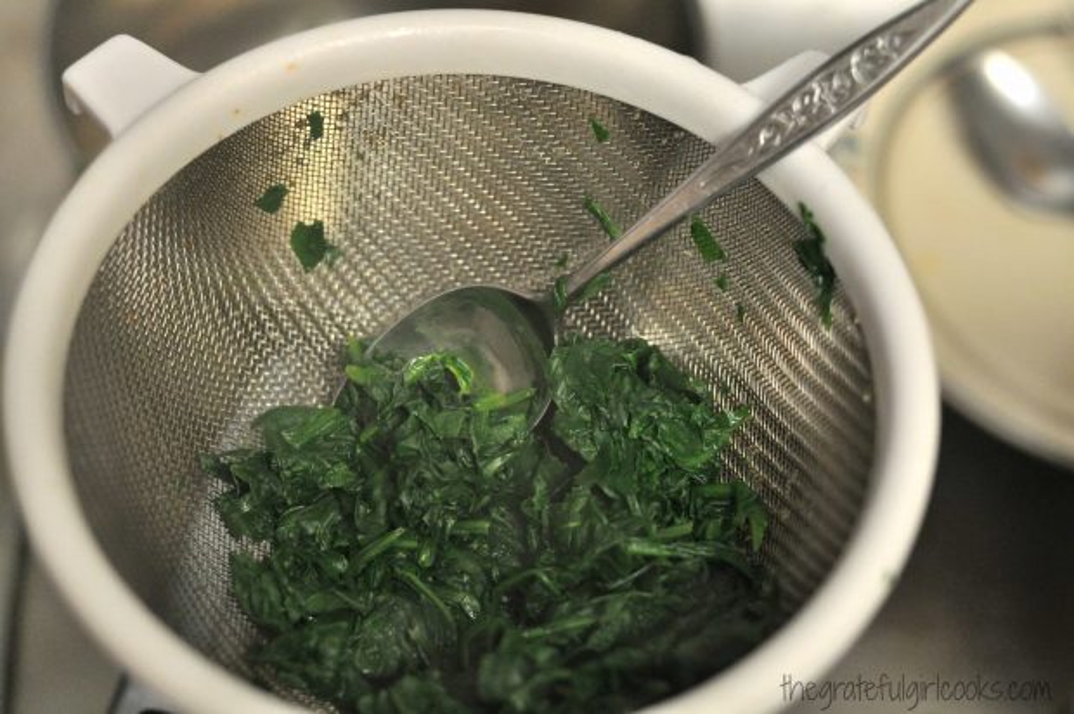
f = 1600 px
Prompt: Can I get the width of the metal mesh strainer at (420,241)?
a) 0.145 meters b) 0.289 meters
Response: a) 0.145 meters

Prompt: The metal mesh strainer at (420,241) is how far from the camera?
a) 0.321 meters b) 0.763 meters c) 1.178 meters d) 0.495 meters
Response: a) 0.321 meters

